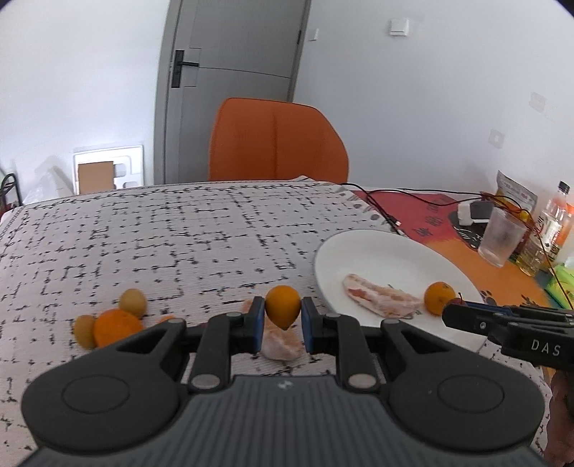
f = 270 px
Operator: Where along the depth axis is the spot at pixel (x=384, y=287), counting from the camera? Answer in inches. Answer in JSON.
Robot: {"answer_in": 10.5}
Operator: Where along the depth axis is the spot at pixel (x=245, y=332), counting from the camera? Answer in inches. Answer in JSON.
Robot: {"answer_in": 3.8}
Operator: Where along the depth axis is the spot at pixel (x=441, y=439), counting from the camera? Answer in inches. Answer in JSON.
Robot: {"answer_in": 1.4}
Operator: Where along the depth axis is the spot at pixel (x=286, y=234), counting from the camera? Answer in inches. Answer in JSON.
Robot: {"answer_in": 14.3}
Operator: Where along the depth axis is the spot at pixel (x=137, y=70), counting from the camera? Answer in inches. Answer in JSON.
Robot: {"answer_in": 44.1}
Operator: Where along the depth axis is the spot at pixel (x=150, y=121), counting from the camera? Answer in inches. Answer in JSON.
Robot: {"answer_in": 52.3}
